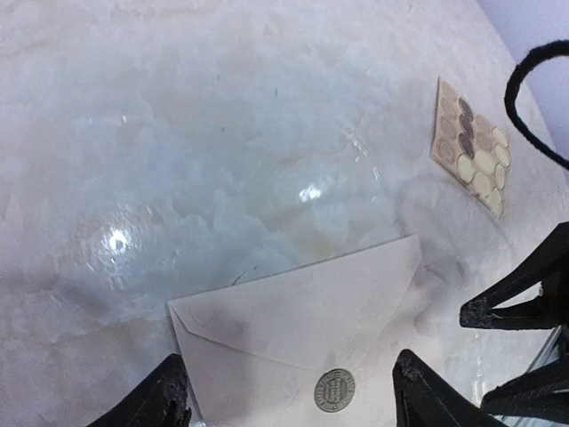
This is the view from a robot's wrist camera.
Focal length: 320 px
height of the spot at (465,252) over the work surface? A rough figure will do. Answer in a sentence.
It's 0 cm up.
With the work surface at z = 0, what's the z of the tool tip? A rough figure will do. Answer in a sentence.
The drop is 6 cm.
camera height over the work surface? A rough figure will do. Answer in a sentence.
The camera is at 15 cm.
